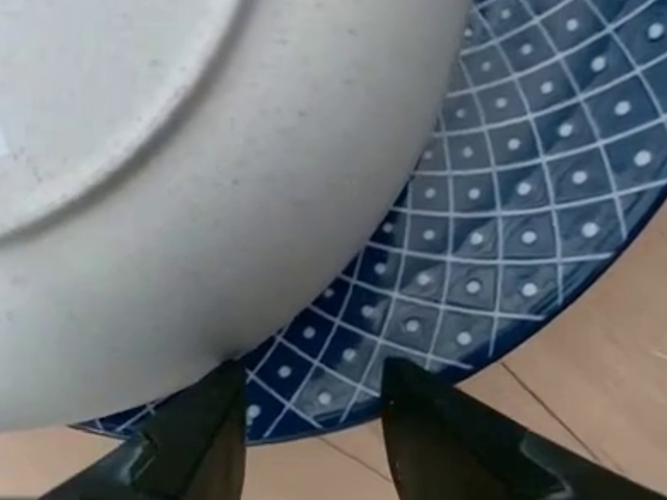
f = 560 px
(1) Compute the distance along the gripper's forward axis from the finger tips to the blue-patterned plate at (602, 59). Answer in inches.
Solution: Estimated 0.5 inches.
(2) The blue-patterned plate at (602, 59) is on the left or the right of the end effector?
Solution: Right!
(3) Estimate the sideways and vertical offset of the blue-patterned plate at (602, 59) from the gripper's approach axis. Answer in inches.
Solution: It's 2.0 inches right and 2.3 inches up.
